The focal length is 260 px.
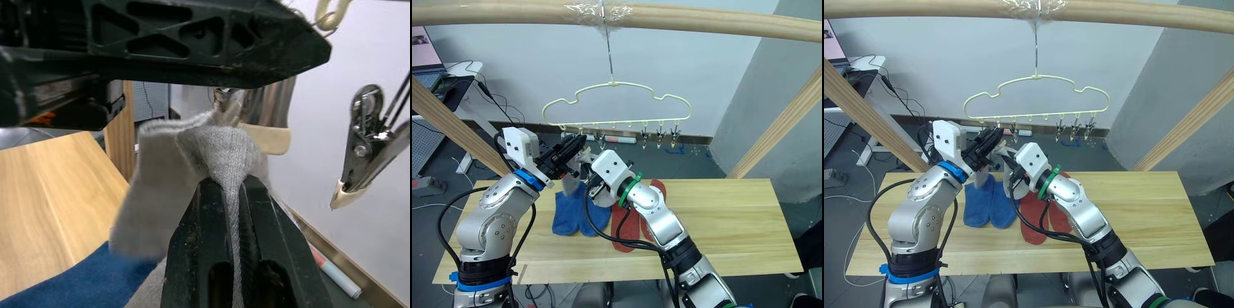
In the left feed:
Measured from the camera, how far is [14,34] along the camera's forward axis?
0.067 meters

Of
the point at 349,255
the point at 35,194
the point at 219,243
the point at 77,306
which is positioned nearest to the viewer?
the point at 219,243

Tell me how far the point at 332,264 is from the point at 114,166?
92.6cm

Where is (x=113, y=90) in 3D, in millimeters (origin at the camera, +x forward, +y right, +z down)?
(87, -31, -21)

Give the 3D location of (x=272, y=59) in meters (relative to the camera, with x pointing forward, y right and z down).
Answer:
(0.073, 0.019, -0.027)

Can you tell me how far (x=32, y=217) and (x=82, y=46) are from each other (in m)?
0.308

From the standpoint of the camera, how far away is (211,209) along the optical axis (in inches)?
2.78

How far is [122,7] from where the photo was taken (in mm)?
62

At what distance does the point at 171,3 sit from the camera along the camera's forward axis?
0.063m

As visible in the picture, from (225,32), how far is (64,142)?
1.419ft

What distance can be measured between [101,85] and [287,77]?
5.6cm

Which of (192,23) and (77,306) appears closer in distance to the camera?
(192,23)

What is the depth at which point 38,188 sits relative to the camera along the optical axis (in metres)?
0.340

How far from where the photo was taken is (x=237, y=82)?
7.7 cm

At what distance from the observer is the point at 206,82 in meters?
0.076

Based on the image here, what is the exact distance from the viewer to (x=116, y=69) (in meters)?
0.071

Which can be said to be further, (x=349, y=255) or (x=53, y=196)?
(x=349, y=255)

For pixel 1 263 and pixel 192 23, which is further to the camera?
pixel 1 263

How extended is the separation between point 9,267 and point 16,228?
0.050 metres

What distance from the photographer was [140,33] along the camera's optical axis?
64 mm

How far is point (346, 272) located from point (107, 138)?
962 mm

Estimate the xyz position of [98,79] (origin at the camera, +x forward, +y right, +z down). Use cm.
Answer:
(7.4, -3.0, -2.1)

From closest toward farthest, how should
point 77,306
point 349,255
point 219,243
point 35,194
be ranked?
1. point 219,243
2. point 77,306
3. point 35,194
4. point 349,255
